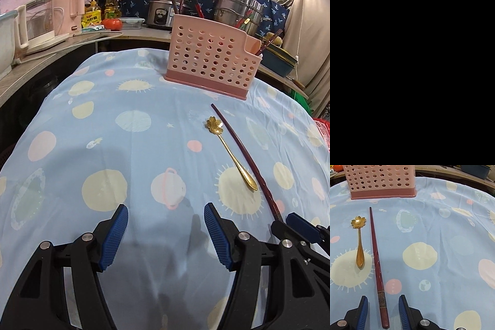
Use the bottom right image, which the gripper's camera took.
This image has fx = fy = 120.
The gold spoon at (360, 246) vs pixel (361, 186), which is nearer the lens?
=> the gold spoon at (360, 246)
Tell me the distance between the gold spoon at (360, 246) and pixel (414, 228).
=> 0.093 meters
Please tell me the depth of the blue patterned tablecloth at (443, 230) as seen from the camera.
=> 0.207 meters
